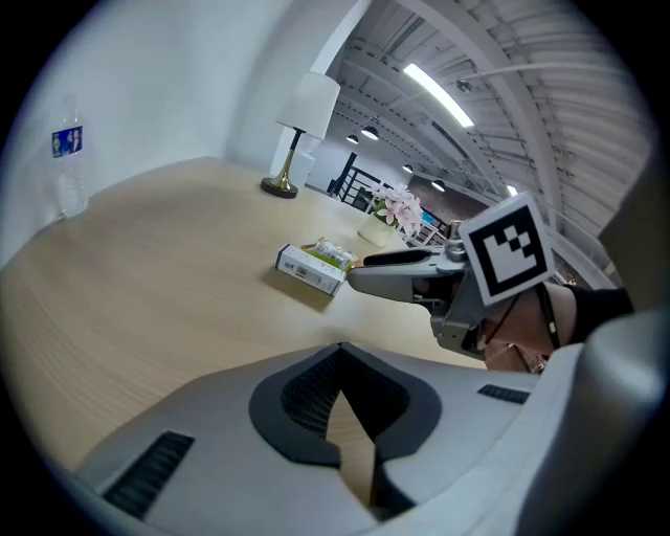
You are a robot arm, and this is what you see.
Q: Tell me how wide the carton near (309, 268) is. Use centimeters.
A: 4.1 cm
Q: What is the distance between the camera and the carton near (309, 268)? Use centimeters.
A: 22.2 cm
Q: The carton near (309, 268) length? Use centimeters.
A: 10.2 cm
